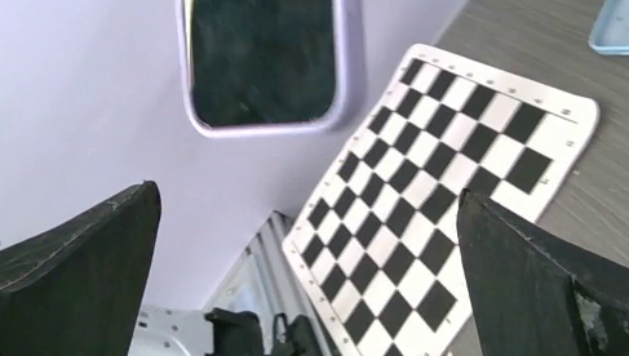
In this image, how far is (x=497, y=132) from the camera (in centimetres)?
54.7

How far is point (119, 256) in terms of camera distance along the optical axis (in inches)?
4.87

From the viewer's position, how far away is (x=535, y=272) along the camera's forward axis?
98 millimetres

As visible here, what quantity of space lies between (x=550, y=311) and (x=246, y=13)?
0.129 m

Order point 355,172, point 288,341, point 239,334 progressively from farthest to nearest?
point 355,172
point 288,341
point 239,334

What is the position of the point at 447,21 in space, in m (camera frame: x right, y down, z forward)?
(0.172, -0.204, 0.710)

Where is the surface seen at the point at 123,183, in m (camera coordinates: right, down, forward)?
(-0.261, 0.007, 0.766)

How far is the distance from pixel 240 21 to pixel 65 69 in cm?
57.0

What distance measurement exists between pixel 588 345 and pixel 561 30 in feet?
1.721

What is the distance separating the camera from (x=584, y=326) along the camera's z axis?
0.265ft

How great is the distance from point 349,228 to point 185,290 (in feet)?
1.107

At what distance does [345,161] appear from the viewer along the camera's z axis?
2.469ft

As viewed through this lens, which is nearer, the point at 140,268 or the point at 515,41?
the point at 140,268

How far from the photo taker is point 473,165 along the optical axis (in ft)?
1.818

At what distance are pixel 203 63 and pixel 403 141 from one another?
1.618 feet

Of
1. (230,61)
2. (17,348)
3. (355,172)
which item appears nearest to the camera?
(17,348)

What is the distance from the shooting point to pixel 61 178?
2.420 feet

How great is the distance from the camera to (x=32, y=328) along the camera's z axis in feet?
0.288

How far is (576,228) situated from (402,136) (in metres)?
0.271

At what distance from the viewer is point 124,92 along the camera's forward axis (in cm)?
70.3

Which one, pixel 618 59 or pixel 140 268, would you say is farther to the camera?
pixel 618 59

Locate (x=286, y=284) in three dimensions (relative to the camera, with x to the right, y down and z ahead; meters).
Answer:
(-0.037, 0.138, 0.742)

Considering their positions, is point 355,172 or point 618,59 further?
point 355,172
